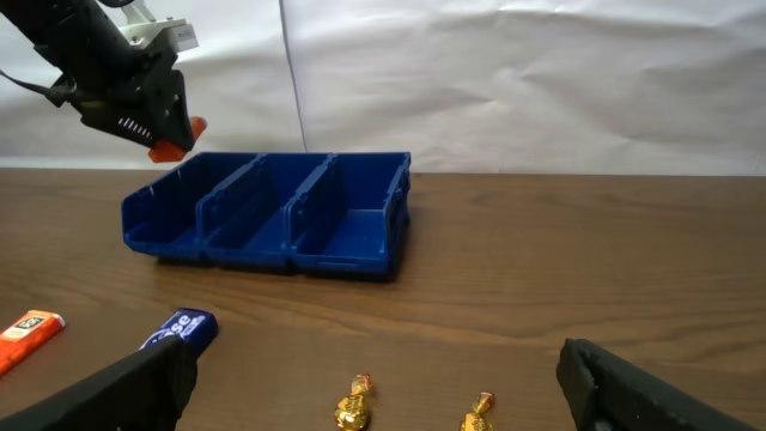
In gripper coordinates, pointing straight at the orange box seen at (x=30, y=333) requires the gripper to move down.
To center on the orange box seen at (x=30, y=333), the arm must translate left.
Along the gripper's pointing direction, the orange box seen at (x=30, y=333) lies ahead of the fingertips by 17.6 cm.
